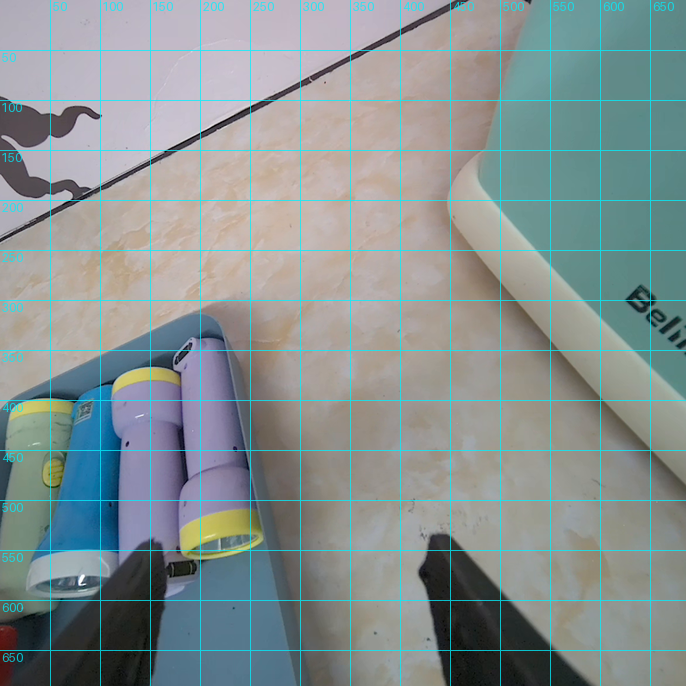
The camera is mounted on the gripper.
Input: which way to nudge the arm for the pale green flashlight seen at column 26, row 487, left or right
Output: left
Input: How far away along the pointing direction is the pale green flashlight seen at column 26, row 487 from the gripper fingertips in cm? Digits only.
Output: 12.3
